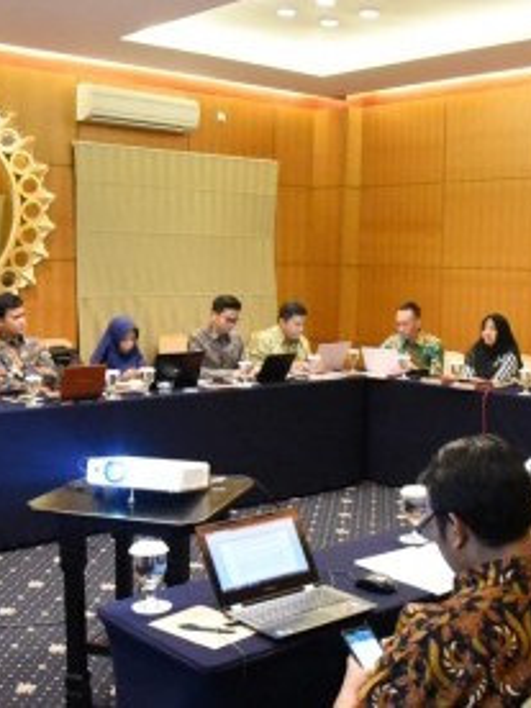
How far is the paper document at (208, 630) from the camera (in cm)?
230.1
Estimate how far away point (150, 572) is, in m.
2.543
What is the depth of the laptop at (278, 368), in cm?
608.2
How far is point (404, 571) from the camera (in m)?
2.760
